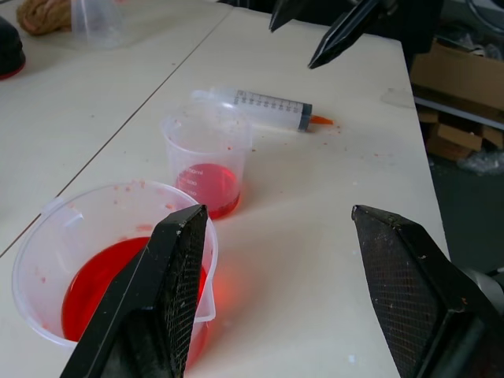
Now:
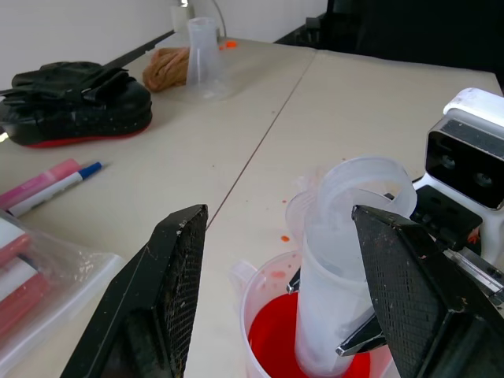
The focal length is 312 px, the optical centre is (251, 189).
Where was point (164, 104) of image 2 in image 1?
[44, 49]
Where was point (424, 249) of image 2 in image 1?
on the gripper
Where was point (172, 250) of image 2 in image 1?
on the gripper
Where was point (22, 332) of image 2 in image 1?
out of view
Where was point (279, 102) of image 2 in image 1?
[182, 54]
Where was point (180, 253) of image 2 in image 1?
on the gripper
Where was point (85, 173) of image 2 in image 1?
out of view
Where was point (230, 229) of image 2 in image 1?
[100, 182]
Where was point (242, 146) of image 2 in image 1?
[132, 96]
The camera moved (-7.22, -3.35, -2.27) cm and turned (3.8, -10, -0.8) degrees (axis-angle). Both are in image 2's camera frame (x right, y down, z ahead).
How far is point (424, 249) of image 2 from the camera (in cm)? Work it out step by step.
In image 1: it moves with the camera, so can't triangulate
Estimated depth ≈ 7.0 cm
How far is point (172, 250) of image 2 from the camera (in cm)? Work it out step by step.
In image 1: it moves with the camera, so can't triangulate
Estimated depth ≈ 7.0 cm
